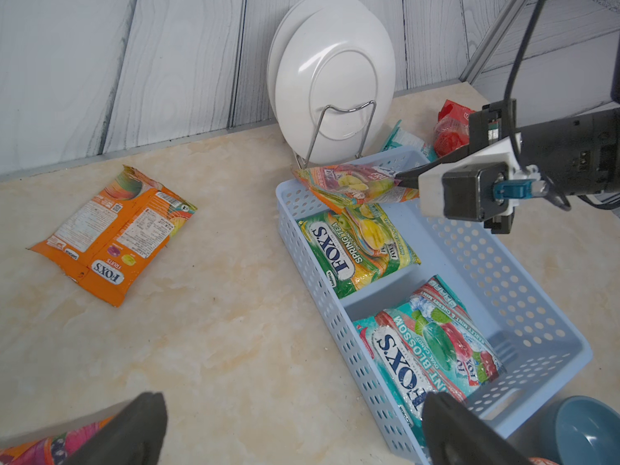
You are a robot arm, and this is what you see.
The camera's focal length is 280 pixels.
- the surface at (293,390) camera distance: 31.7 cm
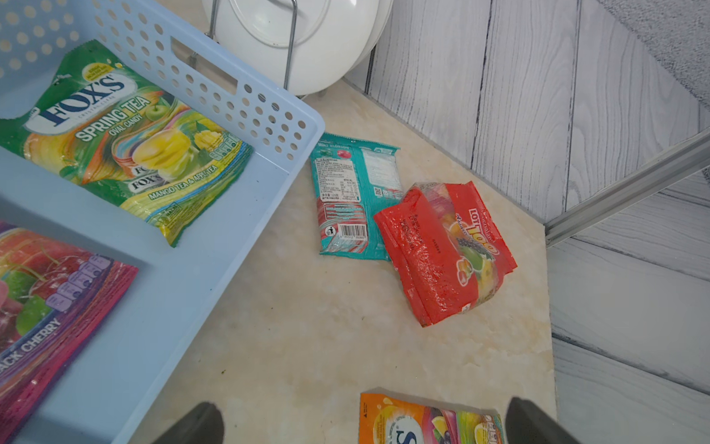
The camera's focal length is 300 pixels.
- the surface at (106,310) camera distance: 21.7 cm
